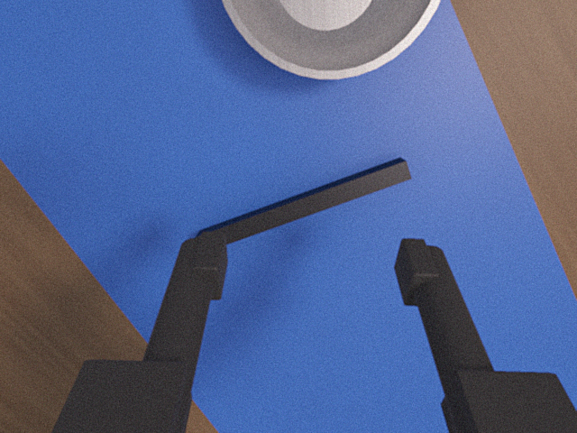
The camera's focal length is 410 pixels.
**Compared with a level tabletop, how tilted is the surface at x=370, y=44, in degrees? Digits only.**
57

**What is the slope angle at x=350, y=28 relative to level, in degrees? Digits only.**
32

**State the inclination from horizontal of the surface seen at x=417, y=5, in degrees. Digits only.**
70

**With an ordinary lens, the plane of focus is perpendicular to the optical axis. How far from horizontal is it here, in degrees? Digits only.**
17

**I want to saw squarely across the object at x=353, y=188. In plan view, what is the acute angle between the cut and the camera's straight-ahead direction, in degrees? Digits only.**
21

